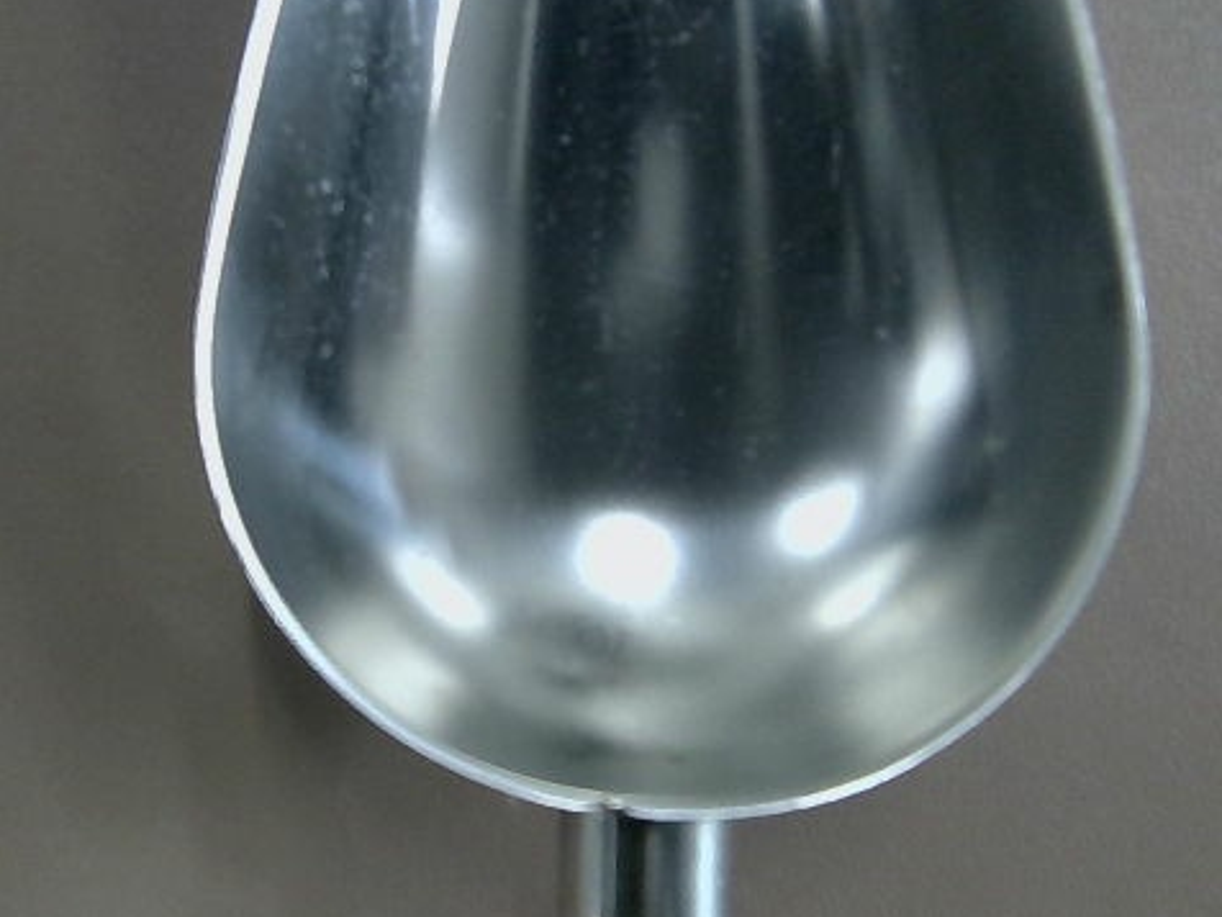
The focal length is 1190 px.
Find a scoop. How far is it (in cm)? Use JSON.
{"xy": [673, 317], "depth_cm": 15.3}
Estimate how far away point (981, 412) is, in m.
0.136
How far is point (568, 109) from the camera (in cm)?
15.3
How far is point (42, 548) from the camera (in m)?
0.173
